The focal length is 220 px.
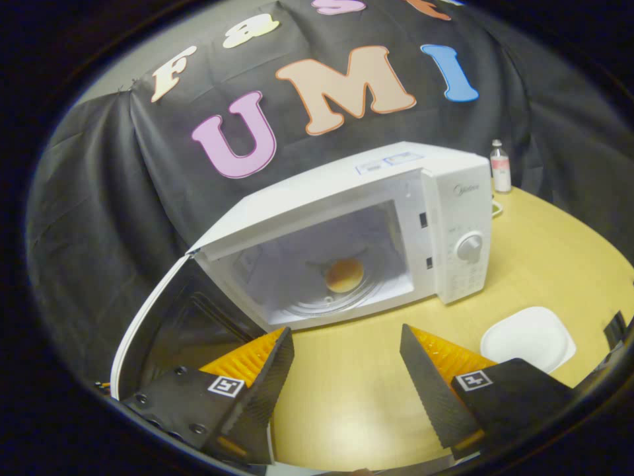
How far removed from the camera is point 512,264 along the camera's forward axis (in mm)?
269

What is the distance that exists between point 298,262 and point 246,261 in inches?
5.46

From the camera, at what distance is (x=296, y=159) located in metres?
0.599

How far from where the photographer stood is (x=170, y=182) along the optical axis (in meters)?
0.580

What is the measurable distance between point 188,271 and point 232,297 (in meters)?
0.096

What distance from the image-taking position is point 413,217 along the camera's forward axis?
0.240 meters

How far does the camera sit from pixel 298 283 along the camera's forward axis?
43.6cm

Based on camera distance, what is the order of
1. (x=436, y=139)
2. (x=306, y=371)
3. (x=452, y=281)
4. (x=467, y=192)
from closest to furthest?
(x=467, y=192) → (x=452, y=281) → (x=306, y=371) → (x=436, y=139)

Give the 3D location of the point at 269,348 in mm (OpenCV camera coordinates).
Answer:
(-31, 75, 109)

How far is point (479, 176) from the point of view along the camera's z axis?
0.567 feet

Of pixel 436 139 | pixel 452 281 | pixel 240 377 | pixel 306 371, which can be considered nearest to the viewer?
pixel 240 377

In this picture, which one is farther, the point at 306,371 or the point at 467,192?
the point at 306,371

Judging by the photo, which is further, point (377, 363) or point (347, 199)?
point (377, 363)

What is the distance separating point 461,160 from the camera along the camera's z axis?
193 millimetres

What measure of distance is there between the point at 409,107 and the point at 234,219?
61.0 centimetres

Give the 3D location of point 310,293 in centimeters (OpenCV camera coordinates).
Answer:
(-1.4, 12.2, 40.0)

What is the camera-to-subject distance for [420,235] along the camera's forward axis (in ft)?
0.830

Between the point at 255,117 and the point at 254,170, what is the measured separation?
19.5 cm

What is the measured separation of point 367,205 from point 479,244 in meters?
0.159

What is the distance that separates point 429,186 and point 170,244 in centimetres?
86.8

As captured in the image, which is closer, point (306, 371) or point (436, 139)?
point (306, 371)

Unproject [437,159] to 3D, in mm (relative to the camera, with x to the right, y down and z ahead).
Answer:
(150, -116, 218)

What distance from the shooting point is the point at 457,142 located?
20.52 inches
